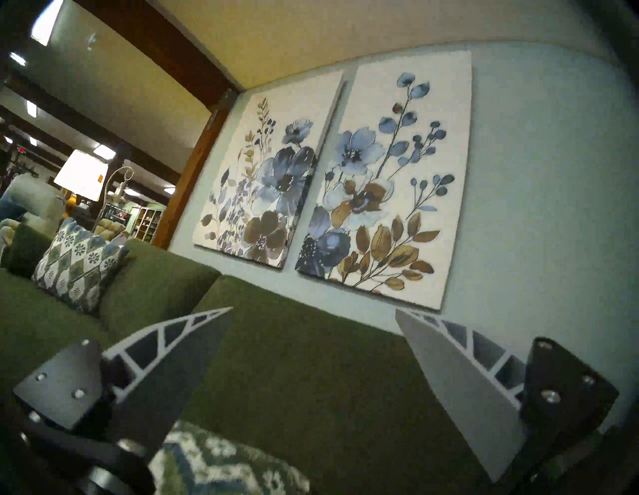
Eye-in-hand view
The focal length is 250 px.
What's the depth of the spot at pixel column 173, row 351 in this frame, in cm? Approximately 7.2 cm.
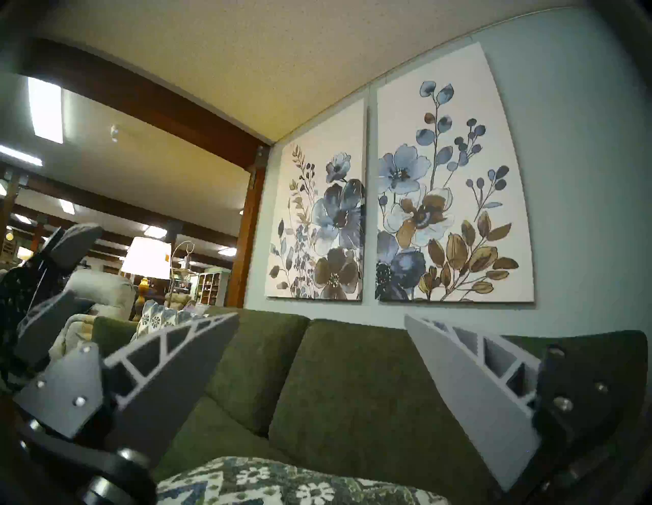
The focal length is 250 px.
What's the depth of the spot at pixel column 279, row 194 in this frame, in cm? Approximately 187.7 cm.
